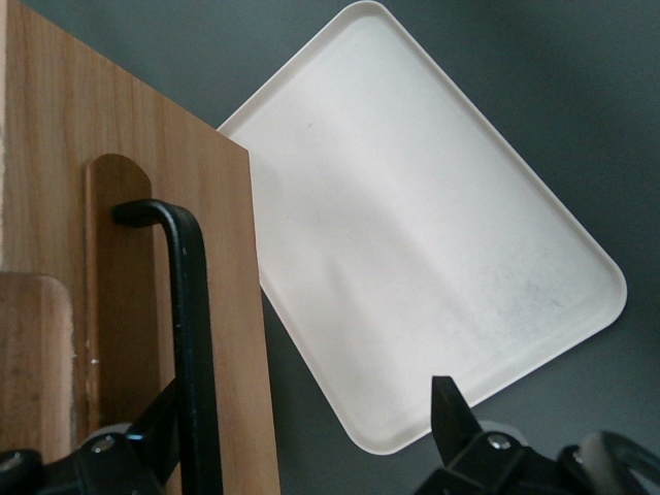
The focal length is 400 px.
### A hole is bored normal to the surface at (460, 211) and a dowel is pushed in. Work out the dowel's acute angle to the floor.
about 89°

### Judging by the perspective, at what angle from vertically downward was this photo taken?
about 22°

